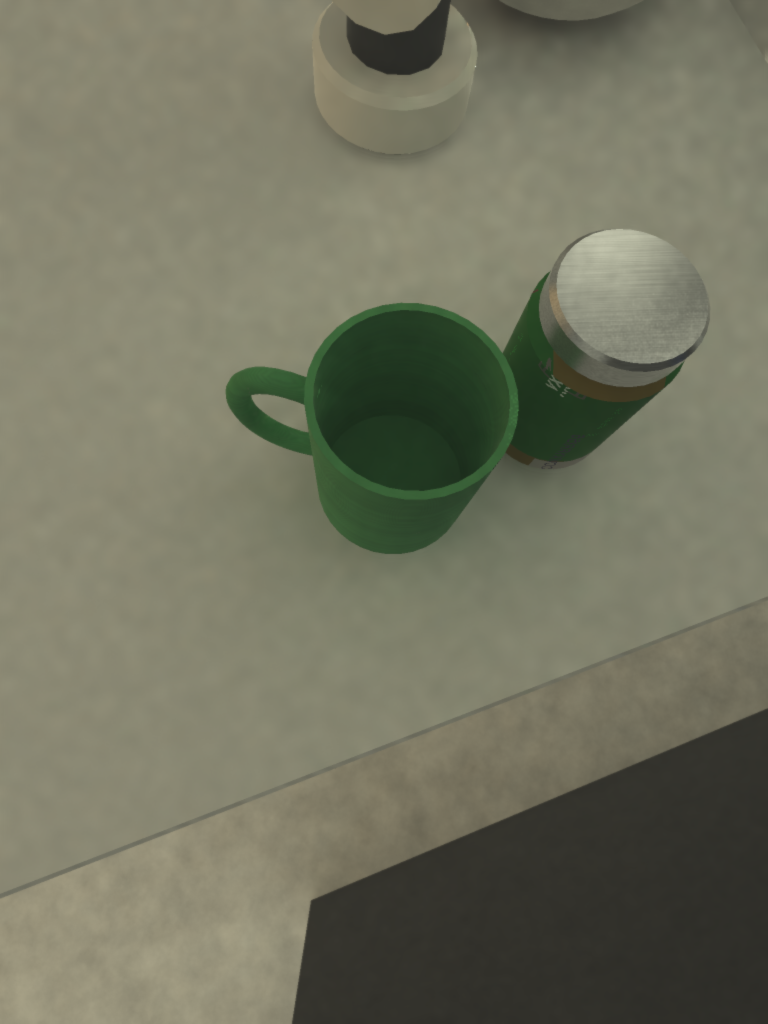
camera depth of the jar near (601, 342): 197 mm
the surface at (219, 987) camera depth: 1003 mm
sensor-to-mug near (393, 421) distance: 289 mm
